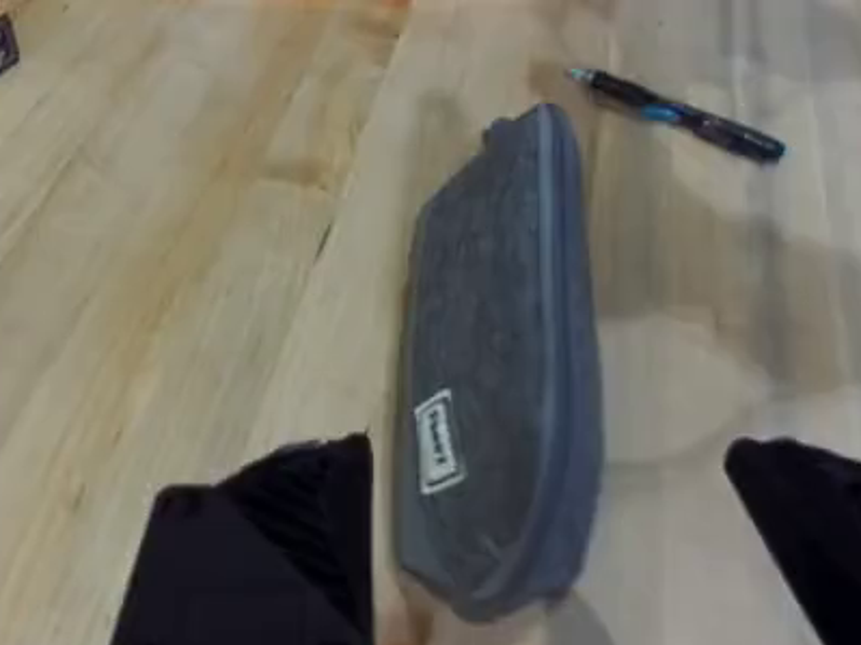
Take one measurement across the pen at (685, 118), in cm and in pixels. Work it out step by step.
Physical size ~ 14.2 cm
Edges: (568, 73), (781, 156)
Size in pixels = sqrt((781 - 568)**2 + (156 - 73)**2) = 229 px
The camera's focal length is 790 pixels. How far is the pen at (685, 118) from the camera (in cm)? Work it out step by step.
Depth = focal length * physical size / size in pixels = 790 * 14.2 / 229 = 49.0 cm
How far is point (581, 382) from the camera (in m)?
0.28
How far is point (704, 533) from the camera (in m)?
0.34
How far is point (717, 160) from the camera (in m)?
0.49
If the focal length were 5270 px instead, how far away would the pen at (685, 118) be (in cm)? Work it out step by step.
Depth = focal length * physical size / size in pixels = 5270 * 14.2 / 229 = 326.8 cm
